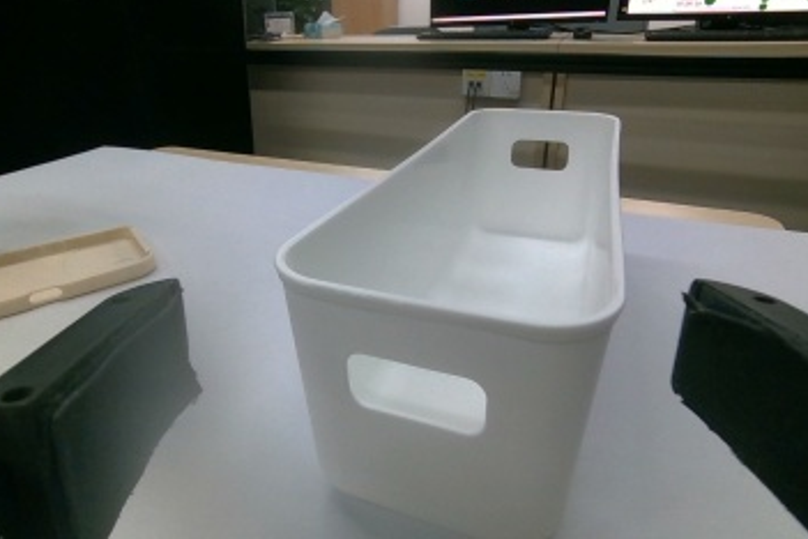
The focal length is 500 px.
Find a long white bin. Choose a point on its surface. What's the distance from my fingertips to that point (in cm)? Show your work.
Where the fingertips would meet: at (423, 299), depth: about 11.2 cm
Long white bin: at (454, 279), depth: about 33.1 cm
Forward = object depth - fingertip depth = 33.1 - 11.2 = 21.9 cm
Right of the fingertips: about 3.9 cm
Down from the fingertips: about 0.3 cm
Straight-line distance = sqrt(forward^2 + right^2 + down^2) = sqrt(21.9^2 + 3.9^2 + 0.3^2) = 22.2 cm
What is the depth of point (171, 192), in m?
0.51
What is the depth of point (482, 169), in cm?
37.5
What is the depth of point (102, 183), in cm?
54.1
